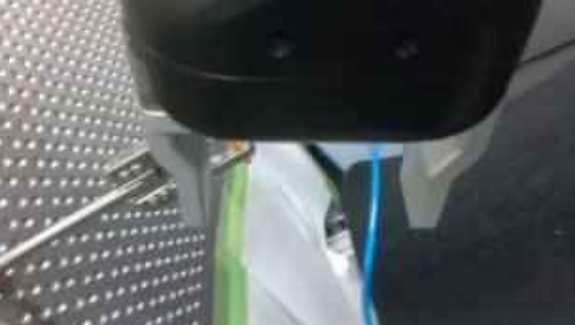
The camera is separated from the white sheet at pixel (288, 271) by 0.68 m.
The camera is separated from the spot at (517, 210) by 0.86 m.
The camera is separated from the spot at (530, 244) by 0.84 m.
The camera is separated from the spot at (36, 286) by 0.33 m.
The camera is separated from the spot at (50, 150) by 0.40 m.
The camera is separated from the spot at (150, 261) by 0.44 m.
